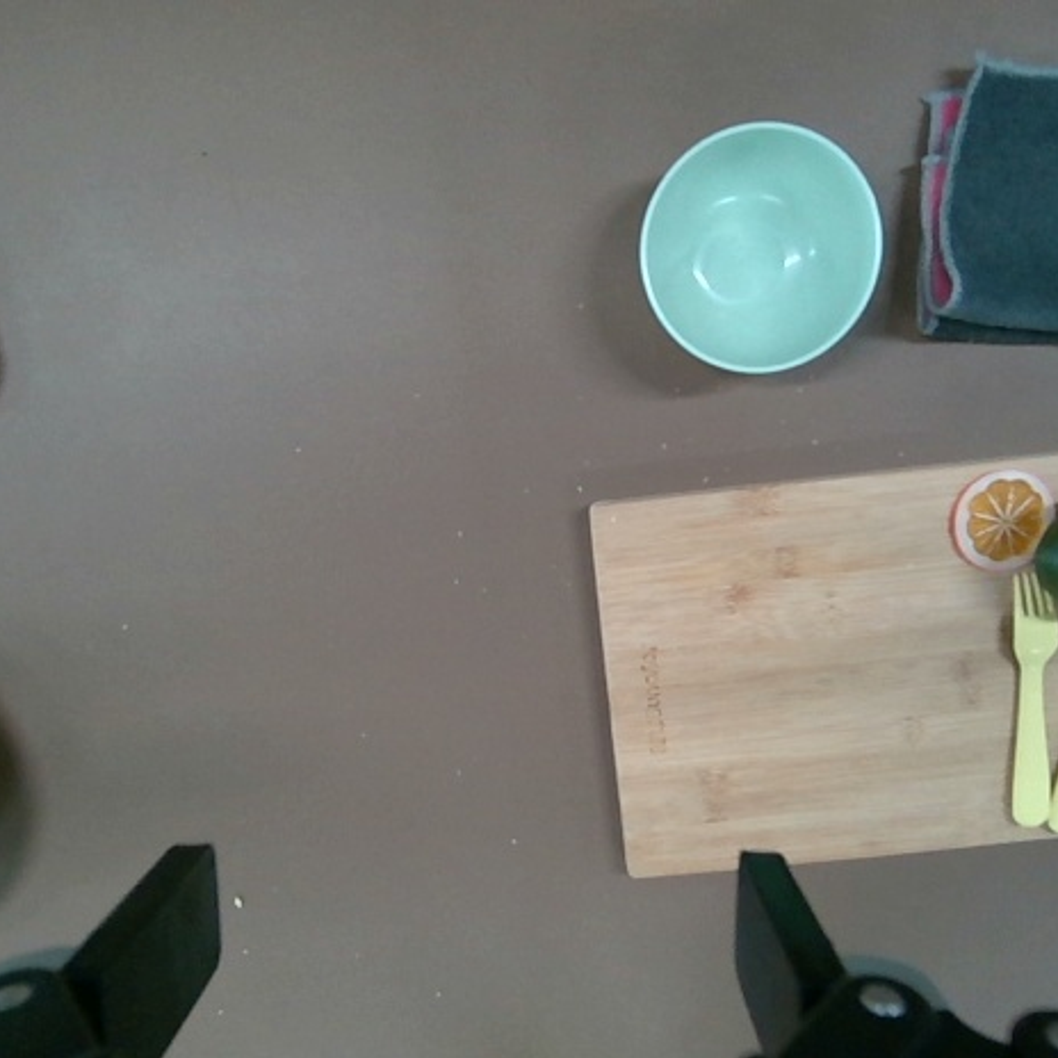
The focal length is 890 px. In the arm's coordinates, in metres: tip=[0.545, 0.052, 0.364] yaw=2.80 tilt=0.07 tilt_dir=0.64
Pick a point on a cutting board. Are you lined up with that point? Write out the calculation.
Cutting board: at (808, 666)
Going straight down, the gripper lands at: (543, 543)
Gap right in the picture ~ 0.156 m
Gap up in the picture ~ -0.072 m
Picture right, in the arm's axes = (cos(yaw), sin(yaw)) = (cos(2.80), sin(2.80)) = (-0.942, 0.335)
Picture up, in the arm's axes = (-sin(yaw), cos(yaw)) = (-0.335, -0.942)
Move = gap right * picture right + gap up * picture up = 0.156 * (-0.942, 0.335) + (-0.072) * (-0.335, -0.942) = (-0.123, 0.120) m
Goal = tip + move = (0.545, 0.052) + (-0.123, 0.120) = (0.422, 0.172) m
Distance to move = sqrt((-0.123)**2 + 0.120**2) = 0.172 m
Lined up (within 0.02 m)? 0.172 >= 0.02, so no
